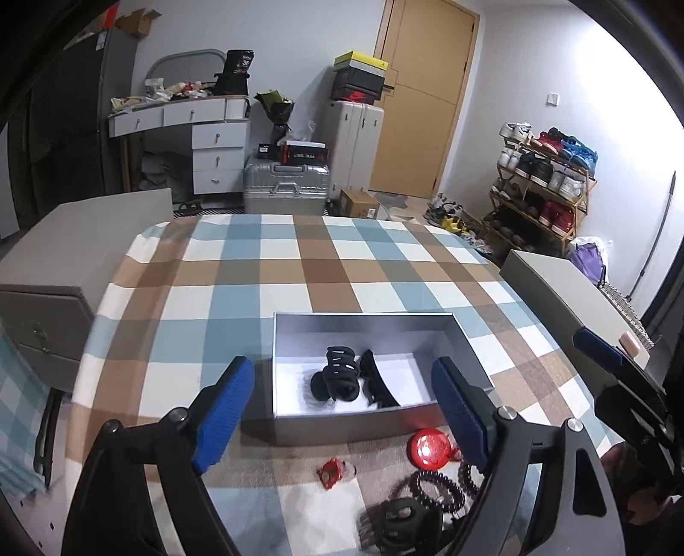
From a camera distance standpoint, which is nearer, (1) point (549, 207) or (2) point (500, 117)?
(1) point (549, 207)

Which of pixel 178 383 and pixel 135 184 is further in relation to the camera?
pixel 135 184

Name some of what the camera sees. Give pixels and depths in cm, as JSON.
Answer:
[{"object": "round red disc", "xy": [428, 449], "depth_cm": 19.6}, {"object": "small red ornament", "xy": [330, 473], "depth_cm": 16.4}, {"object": "open grey box", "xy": [364, 325], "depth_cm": 24.7}, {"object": "checked cloth", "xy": [265, 265], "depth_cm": 37.8}]

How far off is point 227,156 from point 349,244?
1.34 m

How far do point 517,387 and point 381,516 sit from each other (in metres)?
0.24

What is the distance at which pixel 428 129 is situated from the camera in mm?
1935

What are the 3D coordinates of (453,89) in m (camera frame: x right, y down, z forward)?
(0.994, -1.822, 1.678)

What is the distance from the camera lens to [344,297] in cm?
35.3

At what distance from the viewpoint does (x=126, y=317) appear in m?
0.25

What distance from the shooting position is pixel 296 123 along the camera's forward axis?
1.69 m

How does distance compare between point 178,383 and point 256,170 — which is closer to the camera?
point 178,383

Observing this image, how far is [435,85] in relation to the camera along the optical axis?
64.92 inches

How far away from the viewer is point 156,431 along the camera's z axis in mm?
57

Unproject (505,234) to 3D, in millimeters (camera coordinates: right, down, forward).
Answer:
(1034, -370, 1413)

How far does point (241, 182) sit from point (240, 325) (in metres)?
1.49

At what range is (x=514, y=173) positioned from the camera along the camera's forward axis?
1235mm

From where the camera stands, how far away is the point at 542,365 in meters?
0.30

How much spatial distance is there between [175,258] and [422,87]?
7.636 ft
